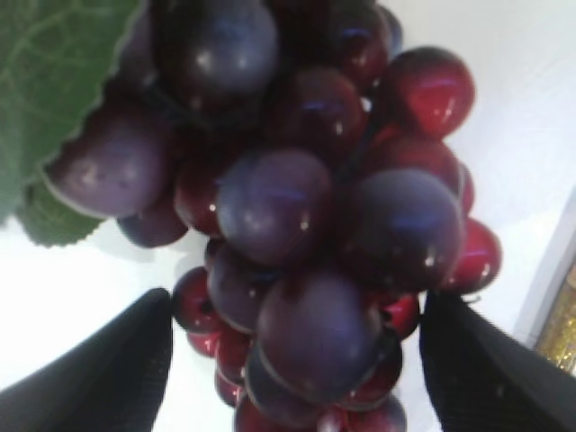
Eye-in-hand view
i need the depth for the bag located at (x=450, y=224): This photo doesn't show any bag.
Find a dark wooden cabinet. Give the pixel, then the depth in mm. I can't see the dark wooden cabinet here.
